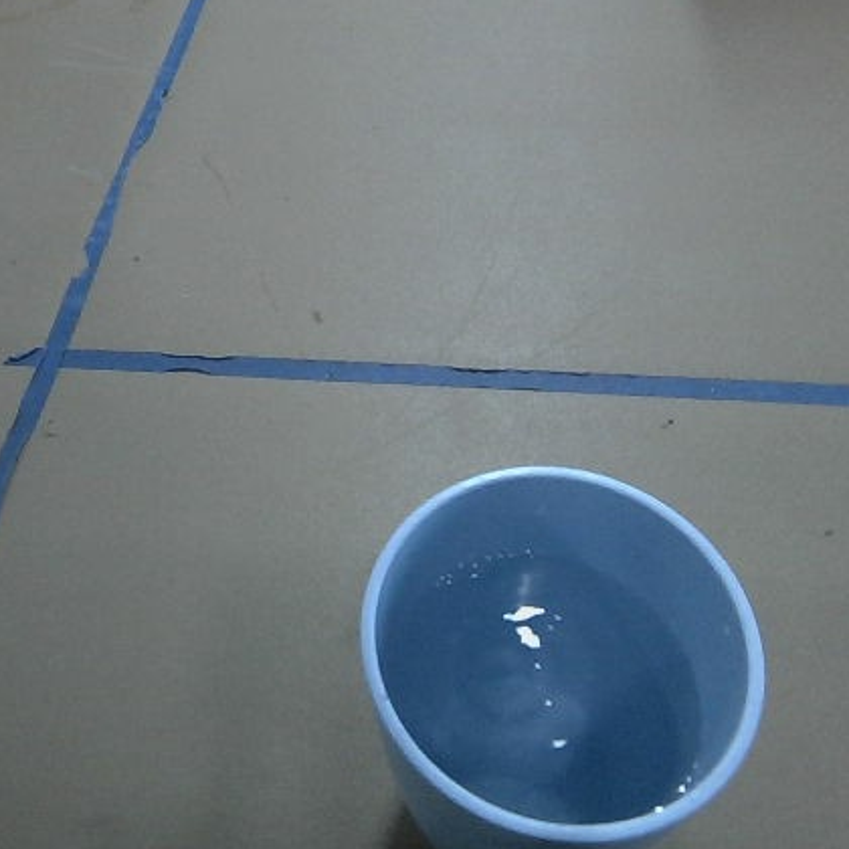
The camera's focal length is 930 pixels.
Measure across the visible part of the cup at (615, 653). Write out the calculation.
True size ~ 7.8 cm
Opposite edges: (380, 721), (753, 614)
Apparent size = sqrt((753 - 380)**2 + (721 - 614)**2) = 388 px
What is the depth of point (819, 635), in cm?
29.1
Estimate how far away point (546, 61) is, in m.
0.491
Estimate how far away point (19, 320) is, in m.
0.387
